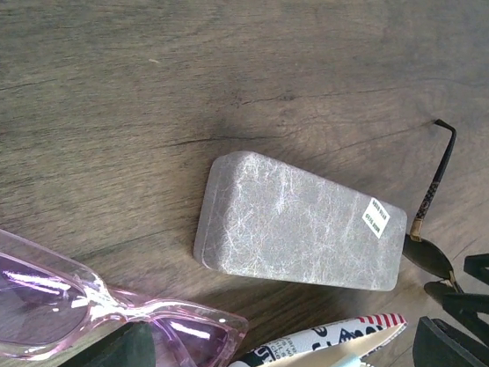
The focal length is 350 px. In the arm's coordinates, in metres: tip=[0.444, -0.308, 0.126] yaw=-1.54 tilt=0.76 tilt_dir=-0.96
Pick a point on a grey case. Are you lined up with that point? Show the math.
Grey case: pixel (277, 222)
Where the gripper would land if it went straight down: (152, 272)
Gap right in the picture ~ 0.059 m
Gap up in the picture ~ 0.025 m
Picture right, in the arm's axes = (cos(yaw), sin(yaw)) = (cos(-1.54), sin(-1.54)) = (0.031, -1.000)
Picture up, in the arm's axes = (-sin(yaw), cos(yaw)) = (1.000, 0.031)
Move = gap right * picture right + gap up * picture up = 0.059 * (0.031, -1.000) + 0.025 * (1.000, 0.031) = (0.027, -0.058) m
Target = tip + move = (0.444, -0.308) + (0.027, -0.058) = (0.471, -0.366) m
Distance to move = sqrt(0.027**2 + (-0.058)**2) = 0.064 m
Lined up (within 0.02 m)? 0.064 >= 0.02, so no
